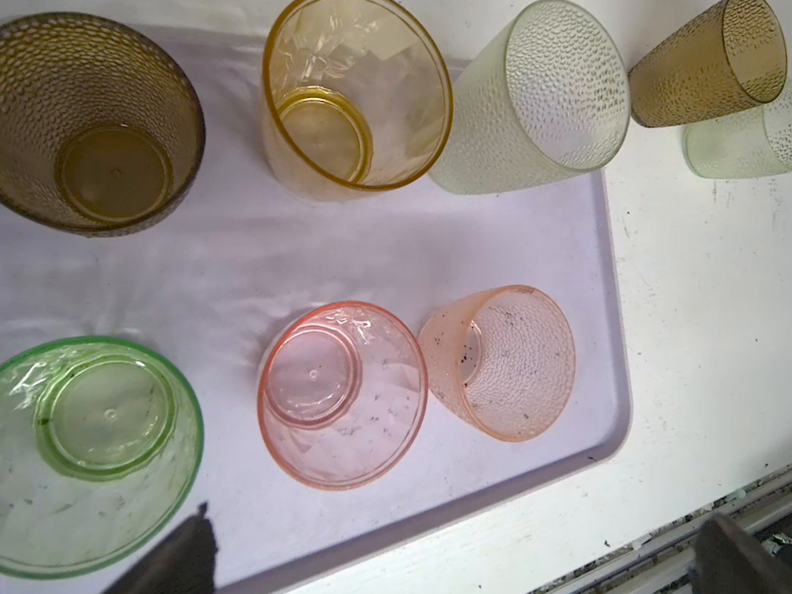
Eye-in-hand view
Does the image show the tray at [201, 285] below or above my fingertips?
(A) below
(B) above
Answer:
(B)
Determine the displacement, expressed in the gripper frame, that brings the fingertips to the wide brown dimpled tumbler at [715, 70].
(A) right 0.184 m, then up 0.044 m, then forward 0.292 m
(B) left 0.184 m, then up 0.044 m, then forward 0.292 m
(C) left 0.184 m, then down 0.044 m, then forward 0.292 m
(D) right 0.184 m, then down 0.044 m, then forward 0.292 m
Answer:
(A)
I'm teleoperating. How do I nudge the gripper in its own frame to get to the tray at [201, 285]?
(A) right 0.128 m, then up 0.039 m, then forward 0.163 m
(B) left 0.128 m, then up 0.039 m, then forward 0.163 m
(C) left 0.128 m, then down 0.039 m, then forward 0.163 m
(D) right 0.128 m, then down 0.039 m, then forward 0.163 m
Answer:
(C)
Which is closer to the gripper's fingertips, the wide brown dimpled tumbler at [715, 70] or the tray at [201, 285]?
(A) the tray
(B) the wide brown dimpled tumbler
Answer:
(A)
